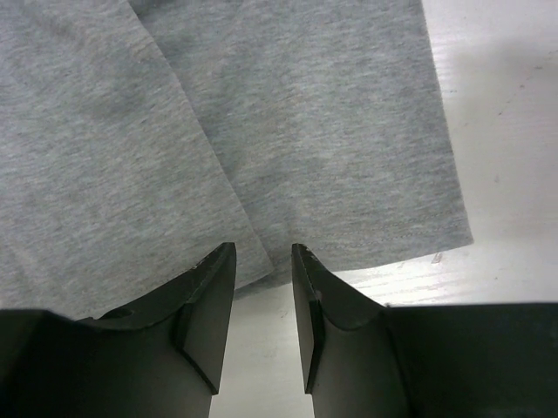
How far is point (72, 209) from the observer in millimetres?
164

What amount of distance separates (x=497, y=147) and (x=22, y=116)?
0.23 metres

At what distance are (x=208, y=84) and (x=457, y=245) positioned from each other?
0.15 m

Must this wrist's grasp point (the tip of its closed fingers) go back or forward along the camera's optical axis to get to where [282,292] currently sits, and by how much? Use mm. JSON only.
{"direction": "forward", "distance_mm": 24}

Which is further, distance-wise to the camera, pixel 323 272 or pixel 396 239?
pixel 396 239

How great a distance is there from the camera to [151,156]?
163mm

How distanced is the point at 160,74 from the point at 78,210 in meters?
0.08

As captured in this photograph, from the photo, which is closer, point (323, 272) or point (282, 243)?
point (323, 272)

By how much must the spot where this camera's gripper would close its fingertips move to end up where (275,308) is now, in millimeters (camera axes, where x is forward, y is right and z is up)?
(25, 7, -32)

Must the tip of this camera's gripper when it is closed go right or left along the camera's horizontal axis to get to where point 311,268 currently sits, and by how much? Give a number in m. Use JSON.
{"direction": "right", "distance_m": 0.017}

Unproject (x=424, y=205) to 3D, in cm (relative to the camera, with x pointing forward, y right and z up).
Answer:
(17.0, 7.6, 0.4)

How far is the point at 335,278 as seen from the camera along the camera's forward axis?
0.10m

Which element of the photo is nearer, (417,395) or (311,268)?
(417,395)

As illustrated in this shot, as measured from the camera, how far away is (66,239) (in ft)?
0.55

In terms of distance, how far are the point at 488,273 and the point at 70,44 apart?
231mm

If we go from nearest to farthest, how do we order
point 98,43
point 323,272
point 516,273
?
point 323,272
point 98,43
point 516,273

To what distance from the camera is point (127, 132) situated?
0.530 feet

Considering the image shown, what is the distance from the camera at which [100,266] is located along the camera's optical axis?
6.66 inches

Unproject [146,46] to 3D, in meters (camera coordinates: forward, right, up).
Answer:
(0.152, -0.057, 0.076)

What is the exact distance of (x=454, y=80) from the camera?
0.549 feet

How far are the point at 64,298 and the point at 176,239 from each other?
6.5 cm

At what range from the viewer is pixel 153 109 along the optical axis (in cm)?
16.3

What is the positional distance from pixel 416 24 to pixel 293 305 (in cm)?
15.2

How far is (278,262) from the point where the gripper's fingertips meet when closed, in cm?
2.4

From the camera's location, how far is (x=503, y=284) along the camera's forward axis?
17.6cm

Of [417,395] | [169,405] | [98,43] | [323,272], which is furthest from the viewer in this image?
[98,43]

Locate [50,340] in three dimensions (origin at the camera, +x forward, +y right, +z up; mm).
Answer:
(37, -24, -14)
